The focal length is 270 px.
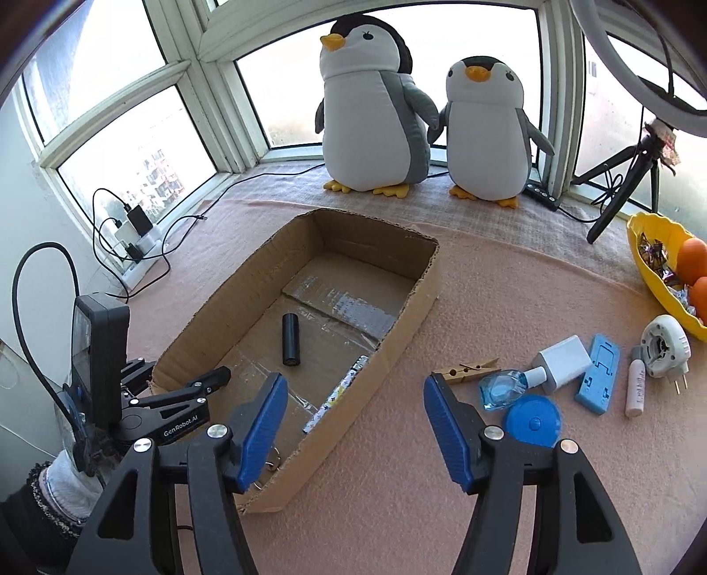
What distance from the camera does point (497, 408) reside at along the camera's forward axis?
0.179m

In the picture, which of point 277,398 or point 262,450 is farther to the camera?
point 277,398

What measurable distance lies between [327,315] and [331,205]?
217 mm

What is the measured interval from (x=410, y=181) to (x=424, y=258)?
0.199 meters

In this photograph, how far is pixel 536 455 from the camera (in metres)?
0.063

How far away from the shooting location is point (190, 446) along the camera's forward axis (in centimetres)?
6.3

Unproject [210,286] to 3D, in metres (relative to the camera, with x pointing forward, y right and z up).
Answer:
(0.356, -0.209, 0.030)

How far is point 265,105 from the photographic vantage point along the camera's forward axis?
506 mm

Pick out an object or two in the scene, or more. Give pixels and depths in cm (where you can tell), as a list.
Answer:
- small clear blue bottle (504, 388)
- round white plug-in gadget (665, 347)
- white charger block (564, 363): 17.0 cm
- round blue tape measure (534, 420): 16.1 cm
- wooden clothespin (468, 369): 20.3 cm
- light blue plastic stand (597, 374)

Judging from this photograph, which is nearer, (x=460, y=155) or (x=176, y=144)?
(x=460, y=155)

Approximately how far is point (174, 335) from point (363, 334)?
0.265m

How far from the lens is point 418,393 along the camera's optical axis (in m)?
0.212

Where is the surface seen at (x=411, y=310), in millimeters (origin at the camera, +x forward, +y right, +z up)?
(199, 42, -2)

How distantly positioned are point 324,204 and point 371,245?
179mm

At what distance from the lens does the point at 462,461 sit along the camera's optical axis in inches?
2.61

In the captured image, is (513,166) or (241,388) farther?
(513,166)

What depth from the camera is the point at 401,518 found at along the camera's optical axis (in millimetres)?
154

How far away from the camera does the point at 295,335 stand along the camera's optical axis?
254 millimetres
